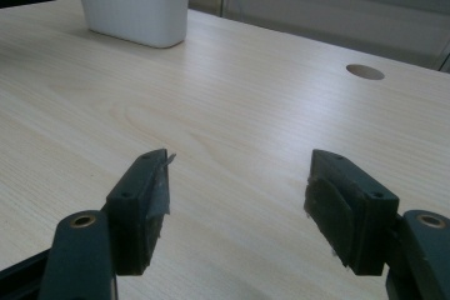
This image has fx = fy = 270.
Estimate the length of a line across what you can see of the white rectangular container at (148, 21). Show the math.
True span ≈ 14.2 cm
Opposite edges: (88, 23), (185, 23)
Span in pixels = 185 - 88 = 97 px
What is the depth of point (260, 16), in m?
1.588
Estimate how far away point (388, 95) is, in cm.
31.1
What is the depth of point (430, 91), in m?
0.328
